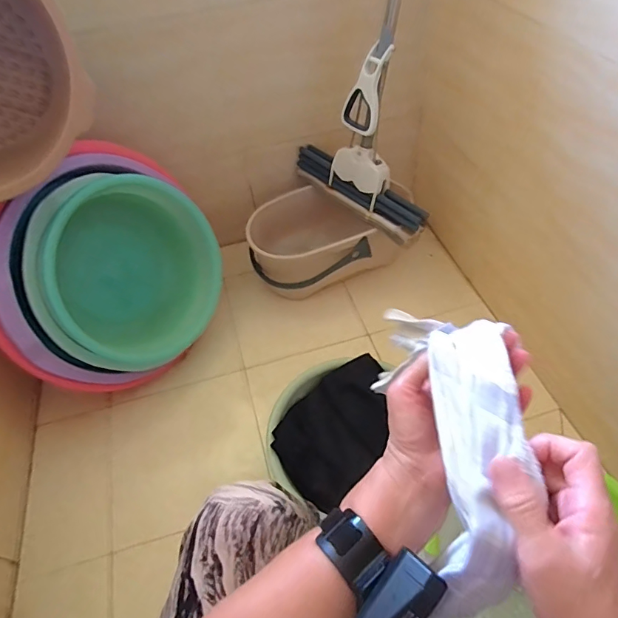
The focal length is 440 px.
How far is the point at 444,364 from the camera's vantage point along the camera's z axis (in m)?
0.347

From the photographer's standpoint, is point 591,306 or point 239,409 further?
point 239,409

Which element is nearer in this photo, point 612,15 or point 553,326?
point 612,15

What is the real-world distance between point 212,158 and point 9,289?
541 mm

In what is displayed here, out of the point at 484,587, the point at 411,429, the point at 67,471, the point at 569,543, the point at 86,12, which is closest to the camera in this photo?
the point at 569,543

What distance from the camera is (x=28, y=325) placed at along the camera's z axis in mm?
775

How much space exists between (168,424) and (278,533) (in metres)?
0.577

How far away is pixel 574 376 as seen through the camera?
0.803m

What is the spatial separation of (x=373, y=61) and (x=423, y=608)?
85.8cm

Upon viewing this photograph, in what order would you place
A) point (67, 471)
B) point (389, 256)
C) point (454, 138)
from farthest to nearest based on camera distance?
point (389, 256)
point (454, 138)
point (67, 471)

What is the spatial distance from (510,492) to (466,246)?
0.896 m

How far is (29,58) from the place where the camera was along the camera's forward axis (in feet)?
2.430

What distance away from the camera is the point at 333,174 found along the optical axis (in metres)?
1.028

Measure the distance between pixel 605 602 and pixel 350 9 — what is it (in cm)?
107.4

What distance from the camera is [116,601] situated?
73.6 centimetres

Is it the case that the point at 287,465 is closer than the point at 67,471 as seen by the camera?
Yes

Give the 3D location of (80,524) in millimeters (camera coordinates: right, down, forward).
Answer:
(-408, 386, 792)

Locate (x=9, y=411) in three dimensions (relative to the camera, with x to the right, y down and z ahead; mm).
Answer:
(-555, 190, 819)

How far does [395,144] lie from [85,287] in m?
0.882

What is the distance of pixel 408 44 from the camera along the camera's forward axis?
3.483 feet

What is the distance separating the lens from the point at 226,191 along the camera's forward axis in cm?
113.9

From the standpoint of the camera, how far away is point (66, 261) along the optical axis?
0.796 m

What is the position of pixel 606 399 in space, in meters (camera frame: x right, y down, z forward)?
(0.498, 0.152, 0.741)
